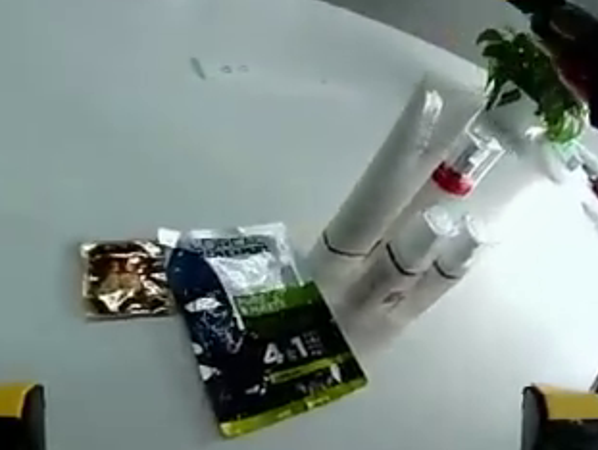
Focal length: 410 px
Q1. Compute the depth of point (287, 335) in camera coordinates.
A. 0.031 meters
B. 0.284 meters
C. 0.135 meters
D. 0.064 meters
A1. B

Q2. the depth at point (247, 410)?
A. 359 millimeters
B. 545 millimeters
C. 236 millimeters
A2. C

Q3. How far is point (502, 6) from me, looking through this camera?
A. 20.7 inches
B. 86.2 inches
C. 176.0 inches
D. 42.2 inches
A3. B

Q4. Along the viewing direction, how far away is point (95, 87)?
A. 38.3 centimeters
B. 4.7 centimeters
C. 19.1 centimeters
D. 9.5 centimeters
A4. A

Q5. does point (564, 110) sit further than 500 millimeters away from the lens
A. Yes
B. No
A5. A

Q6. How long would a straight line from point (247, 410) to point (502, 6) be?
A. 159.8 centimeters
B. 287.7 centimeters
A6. B

